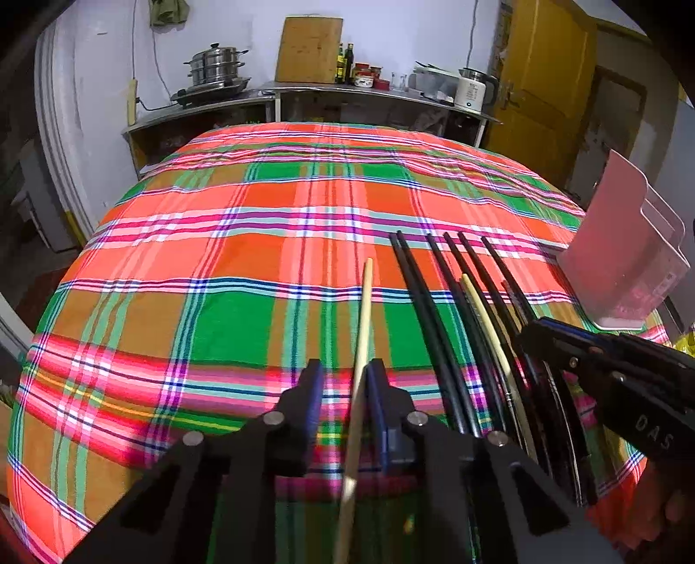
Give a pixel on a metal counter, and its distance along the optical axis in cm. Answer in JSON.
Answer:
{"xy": [348, 89], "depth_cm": 87.2}

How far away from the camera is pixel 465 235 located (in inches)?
8.35

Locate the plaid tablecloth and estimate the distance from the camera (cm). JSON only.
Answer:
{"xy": [226, 260], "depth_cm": 16.4}

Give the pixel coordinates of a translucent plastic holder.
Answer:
[621,265]

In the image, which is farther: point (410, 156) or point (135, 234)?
point (410, 156)

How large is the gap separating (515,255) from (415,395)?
6.72 inches

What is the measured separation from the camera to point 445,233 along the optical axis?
0.207 m

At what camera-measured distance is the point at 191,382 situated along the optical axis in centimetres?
11.4

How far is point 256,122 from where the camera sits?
95.1 centimetres

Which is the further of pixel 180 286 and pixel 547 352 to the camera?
pixel 180 286

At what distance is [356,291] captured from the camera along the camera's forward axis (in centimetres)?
16.1

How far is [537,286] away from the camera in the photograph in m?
0.182

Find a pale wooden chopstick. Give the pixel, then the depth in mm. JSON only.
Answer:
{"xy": [364, 321], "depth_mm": 146}

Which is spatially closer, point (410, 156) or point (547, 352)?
point (547, 352)

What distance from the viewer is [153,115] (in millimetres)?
791

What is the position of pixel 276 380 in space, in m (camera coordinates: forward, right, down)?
(0.122, -0.032, 0.039)

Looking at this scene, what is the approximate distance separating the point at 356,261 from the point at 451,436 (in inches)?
5.06

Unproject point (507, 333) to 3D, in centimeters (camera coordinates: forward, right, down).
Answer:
(15.0, 10.7, 2.3)

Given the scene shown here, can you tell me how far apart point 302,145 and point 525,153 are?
1.653m

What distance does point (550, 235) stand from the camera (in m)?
0.247

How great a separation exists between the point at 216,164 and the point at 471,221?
289 millimetres
